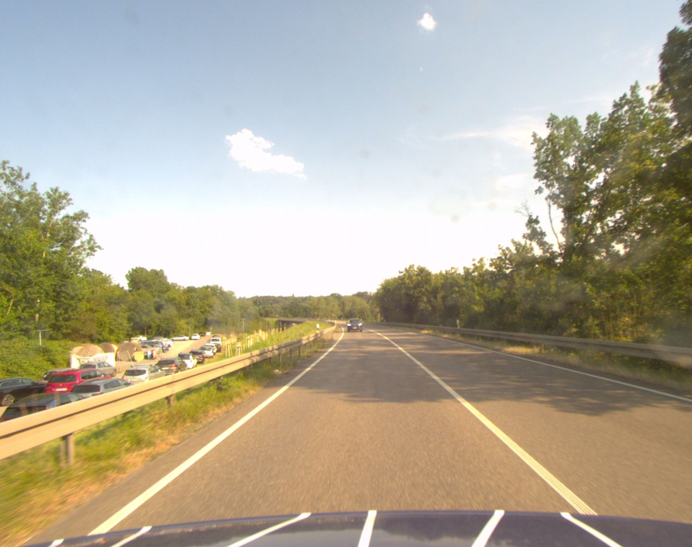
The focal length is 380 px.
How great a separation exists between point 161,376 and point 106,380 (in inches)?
263

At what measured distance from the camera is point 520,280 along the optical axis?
27.6m

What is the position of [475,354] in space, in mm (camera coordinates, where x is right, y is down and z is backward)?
(5450, 3387, -14932)

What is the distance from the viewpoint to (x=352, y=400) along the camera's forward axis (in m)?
7.35

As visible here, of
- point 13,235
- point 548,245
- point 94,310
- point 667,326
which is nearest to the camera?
point 667,326

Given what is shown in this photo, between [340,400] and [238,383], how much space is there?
323 cm

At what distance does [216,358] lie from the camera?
155ft

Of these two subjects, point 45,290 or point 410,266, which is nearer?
point 45,290

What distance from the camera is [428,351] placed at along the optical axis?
55.1ft

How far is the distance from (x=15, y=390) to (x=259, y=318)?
5544 cm

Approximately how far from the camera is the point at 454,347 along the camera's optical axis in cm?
1879

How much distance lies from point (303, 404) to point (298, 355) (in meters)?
11.1

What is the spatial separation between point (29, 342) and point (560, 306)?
41.6 m

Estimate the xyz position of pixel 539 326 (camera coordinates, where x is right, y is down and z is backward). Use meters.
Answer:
(9.72, 2.63, -17.83)

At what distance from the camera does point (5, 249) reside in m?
39.0

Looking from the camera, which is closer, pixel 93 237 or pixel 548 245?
pixel 548 245

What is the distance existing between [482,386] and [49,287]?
1902 inches

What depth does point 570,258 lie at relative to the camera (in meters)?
18.2

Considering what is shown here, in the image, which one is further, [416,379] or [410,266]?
[410,266]

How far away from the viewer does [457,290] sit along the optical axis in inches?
1392

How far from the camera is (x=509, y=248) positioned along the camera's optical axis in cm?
2693

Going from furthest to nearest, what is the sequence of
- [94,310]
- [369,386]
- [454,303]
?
[94,310] > [454,303] > [369,386]

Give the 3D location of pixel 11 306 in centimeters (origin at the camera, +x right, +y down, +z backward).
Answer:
(-3142, 336, -3809)
